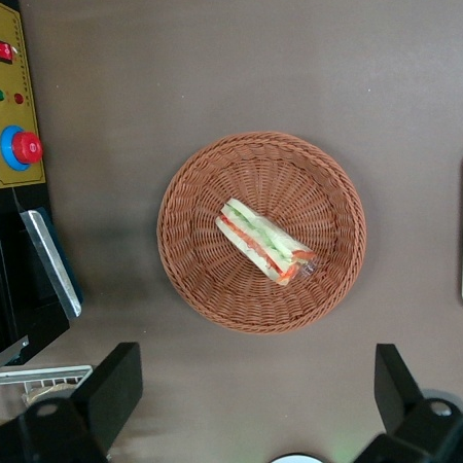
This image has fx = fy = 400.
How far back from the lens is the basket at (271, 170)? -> 57.9 centimeters
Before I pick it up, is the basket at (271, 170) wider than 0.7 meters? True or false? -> false
